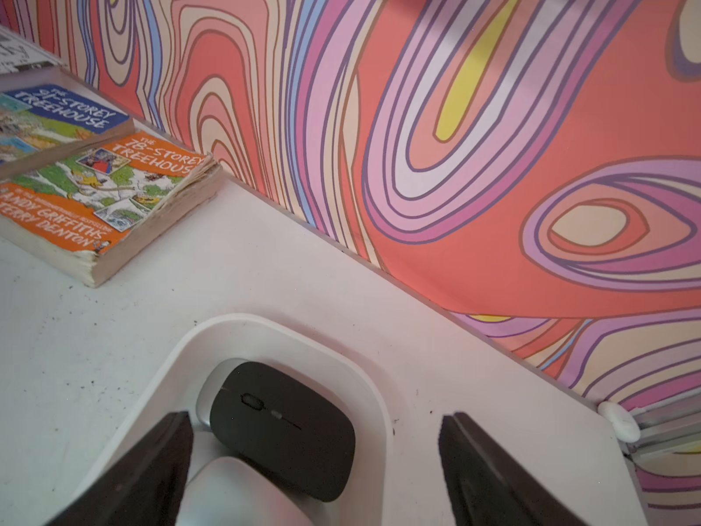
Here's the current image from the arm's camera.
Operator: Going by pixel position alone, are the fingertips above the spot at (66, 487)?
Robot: Yes.
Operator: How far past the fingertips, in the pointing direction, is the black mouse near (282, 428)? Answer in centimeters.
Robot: 7.2 centimeters.
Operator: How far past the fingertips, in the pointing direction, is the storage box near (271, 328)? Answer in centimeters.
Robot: 12.6 centimeters.
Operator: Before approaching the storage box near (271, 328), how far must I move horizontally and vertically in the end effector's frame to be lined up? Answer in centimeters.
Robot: 4.2 centimeters to the left, then 6.1 centimeters down.
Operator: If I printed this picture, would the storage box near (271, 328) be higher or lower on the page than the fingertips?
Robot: Higher.
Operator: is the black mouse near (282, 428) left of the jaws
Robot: Yes.
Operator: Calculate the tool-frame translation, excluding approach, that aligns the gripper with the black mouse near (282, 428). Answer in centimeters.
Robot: 2.9 centimeters to the left, then 9.9 centimeters down.
